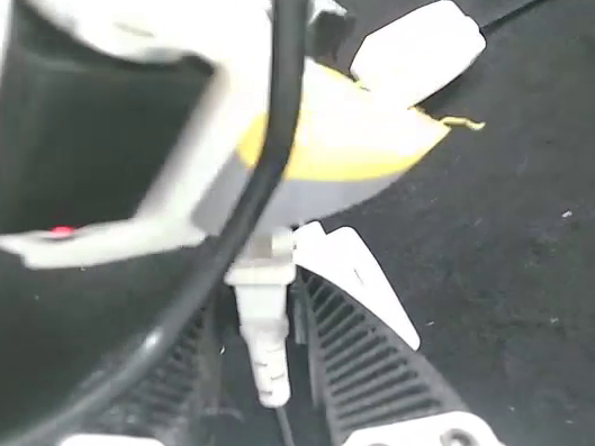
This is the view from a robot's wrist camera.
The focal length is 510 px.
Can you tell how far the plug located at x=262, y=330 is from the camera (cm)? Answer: Looks like 11.9 cm.
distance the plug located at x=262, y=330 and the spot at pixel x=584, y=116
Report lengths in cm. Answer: The distance is about 18.7 cm.
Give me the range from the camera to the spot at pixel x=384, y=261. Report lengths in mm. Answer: I'd say 194 mm.
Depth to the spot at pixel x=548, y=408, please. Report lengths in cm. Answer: 18.9 cm.
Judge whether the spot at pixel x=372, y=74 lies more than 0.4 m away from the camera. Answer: nope
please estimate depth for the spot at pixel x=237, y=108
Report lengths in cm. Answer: It's roughly 7.2 cm from the lens.
